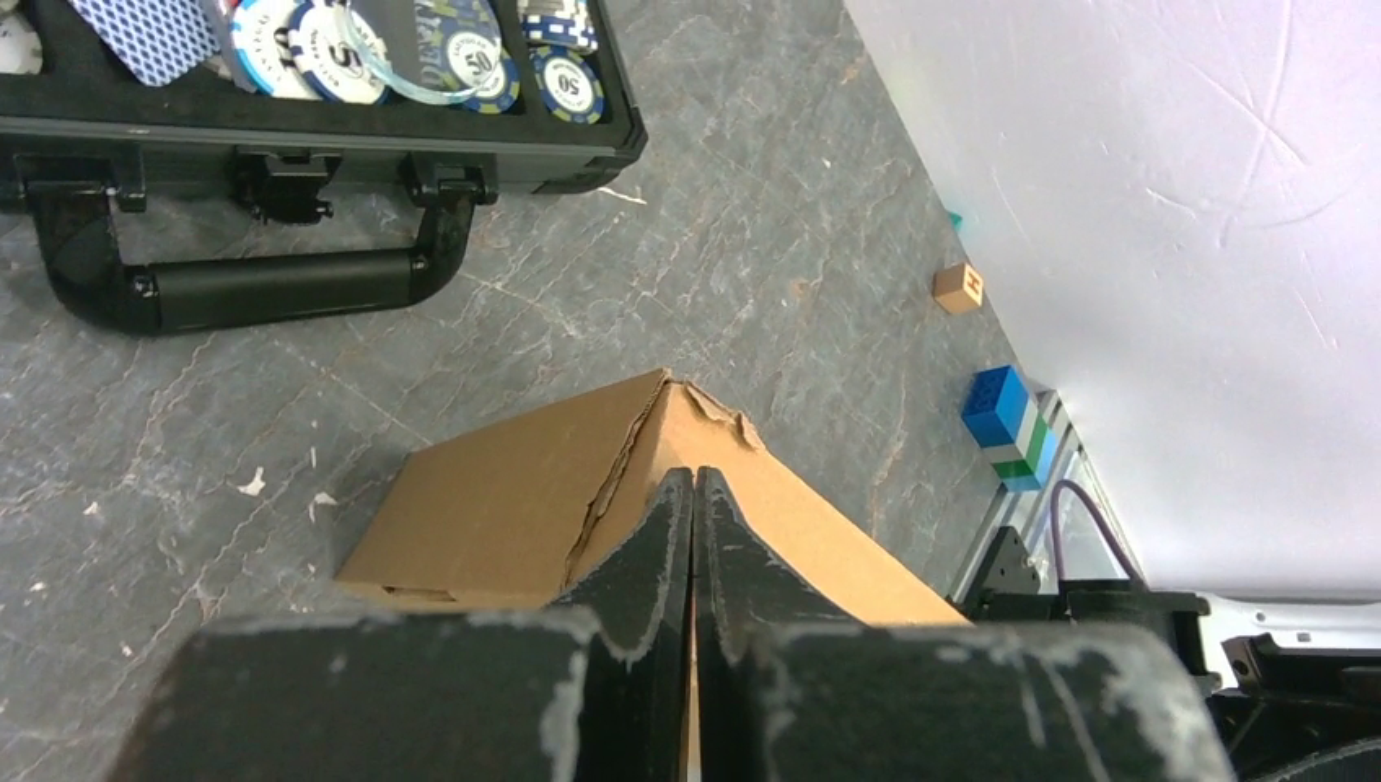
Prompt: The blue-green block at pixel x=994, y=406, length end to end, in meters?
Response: 0.077m

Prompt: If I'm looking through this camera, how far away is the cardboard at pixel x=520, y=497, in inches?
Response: 7.5in

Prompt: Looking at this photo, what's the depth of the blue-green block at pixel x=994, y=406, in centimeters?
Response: 59.8cm

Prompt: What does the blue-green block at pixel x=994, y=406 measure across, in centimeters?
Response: 4.8cm

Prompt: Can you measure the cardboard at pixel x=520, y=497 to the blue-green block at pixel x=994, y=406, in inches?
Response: 19.8in

